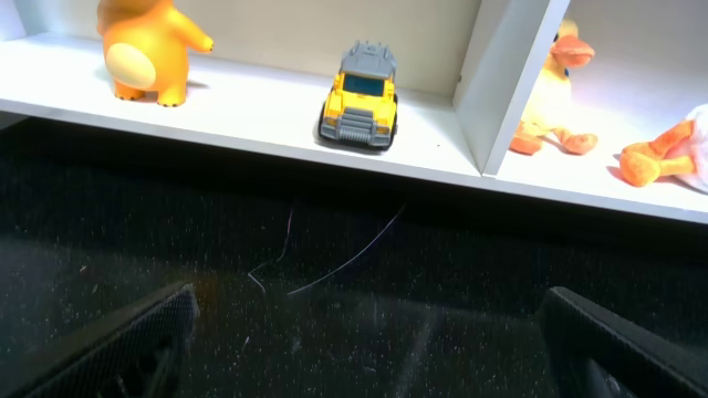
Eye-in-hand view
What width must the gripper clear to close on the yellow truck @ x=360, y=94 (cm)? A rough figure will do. 5cm
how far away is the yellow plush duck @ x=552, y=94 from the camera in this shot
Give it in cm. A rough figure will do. 33cm
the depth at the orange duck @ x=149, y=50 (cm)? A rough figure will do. 28cm
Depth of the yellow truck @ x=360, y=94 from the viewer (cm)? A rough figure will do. 28cm
